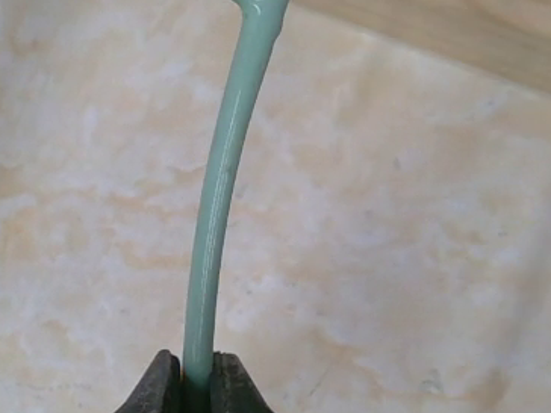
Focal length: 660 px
Question: Is the spot at (409,232) or the spot at (73,53) the nearer one?
[a] the spot at (409,232) [b] the spot at (73,53)
Answer: a

Question: Is the spot at (150,152) or the spot at (442,99) the nearer one?
[a] the spot at (150,152) [b] the spot at (442,99)
Answer: b

Question: Is the spot at (489,295) or the spot at (112,214) the nearer one?
[a] the spot at (489,295) [b] the spot at (112,214)
Answer: a

